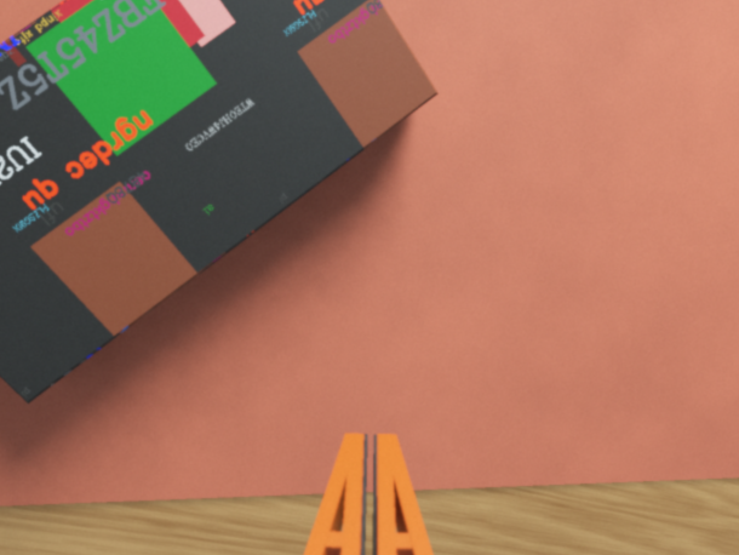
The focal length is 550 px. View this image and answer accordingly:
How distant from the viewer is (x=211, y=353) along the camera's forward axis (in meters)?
0.193

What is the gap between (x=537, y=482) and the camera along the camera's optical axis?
0.763ft

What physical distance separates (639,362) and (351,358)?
124 millimetres

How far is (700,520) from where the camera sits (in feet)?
0.845

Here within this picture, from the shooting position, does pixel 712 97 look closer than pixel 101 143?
No

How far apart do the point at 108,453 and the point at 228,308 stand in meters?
0.065

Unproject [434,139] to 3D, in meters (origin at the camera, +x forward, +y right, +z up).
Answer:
(0.199, 0.023, 0.049)

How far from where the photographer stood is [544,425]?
229mm

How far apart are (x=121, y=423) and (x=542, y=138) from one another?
18.2 cm

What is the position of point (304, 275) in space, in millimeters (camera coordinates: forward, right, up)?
(196, -23, 1)

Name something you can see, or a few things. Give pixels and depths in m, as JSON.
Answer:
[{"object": "box", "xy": [148, 142], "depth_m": 0.155}]

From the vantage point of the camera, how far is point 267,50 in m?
0.159

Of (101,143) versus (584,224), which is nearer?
(101,143)

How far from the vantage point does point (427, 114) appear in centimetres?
19.7

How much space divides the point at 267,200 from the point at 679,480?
223 millimetres

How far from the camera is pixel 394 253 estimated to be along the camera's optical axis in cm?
20.2

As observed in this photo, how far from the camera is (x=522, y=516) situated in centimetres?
23.5
